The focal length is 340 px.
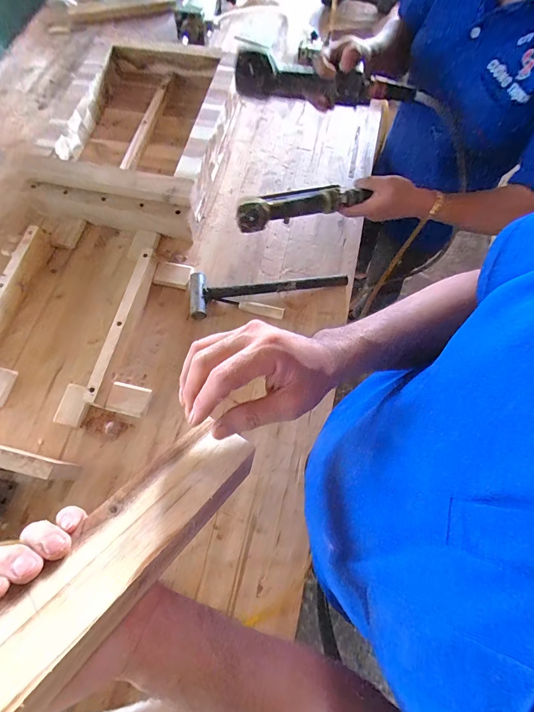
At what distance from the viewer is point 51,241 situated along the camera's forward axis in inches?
27.82

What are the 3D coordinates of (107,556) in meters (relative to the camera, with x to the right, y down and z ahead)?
(-0.112, 0.141, 0.235)

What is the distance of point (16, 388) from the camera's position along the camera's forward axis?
0.602 meters

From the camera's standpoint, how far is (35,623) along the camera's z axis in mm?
201

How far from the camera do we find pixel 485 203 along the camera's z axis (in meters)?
0.572

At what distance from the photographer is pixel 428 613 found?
0.188 m

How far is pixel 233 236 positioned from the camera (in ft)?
2.365

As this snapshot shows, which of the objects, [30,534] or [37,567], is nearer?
[37,567]

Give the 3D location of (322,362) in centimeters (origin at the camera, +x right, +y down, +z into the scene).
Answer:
(4.6, 0.5, 28.9)

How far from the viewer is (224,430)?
270 millimetres

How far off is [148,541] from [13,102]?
123.8 cm

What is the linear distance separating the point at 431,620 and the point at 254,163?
881 millimetres

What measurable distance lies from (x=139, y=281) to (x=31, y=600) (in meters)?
0.513

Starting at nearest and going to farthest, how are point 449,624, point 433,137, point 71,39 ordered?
point 449,624 < point 433,137 < point 71,39

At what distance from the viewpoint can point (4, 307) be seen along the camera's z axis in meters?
0.621

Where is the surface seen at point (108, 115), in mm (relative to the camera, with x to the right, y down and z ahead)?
(-389, -586, 847)

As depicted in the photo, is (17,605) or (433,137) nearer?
(17,605)

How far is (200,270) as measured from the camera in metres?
0.691

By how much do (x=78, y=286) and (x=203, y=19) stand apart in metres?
0.925

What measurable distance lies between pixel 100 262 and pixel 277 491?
0.580 metres

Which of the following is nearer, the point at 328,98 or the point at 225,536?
the point at 225,536

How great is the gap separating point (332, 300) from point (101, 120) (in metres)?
0.733

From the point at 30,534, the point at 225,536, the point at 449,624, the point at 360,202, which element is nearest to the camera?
the point at 449,624
